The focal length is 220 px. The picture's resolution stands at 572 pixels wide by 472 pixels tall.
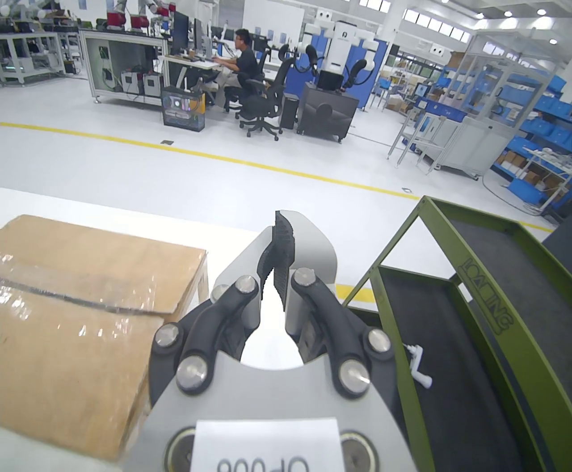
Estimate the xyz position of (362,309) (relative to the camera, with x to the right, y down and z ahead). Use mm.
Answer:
(417, 411, 1037)

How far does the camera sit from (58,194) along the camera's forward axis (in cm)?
140.9

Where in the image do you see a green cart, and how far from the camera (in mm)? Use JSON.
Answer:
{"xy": [487, 295], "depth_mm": 395}

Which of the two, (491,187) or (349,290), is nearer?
(349,290)

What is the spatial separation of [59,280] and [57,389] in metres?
0.129

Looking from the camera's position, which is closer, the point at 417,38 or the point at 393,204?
the point at 393,204

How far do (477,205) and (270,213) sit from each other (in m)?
2.945

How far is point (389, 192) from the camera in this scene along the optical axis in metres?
2.464

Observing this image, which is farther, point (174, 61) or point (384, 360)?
point (174, 61)

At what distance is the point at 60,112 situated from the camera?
240.4 cm

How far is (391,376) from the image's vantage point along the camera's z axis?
61 millimetres

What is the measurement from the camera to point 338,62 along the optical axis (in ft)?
9.742

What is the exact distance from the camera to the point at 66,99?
273.7 cm

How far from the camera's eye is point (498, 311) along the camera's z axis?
0.364 m

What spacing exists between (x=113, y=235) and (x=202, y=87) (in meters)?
3.284

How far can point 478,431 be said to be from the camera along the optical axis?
48.1 cm

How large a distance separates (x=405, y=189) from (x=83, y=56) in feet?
14.399

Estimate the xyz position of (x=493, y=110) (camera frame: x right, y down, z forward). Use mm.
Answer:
(4149, -2211, 3694)
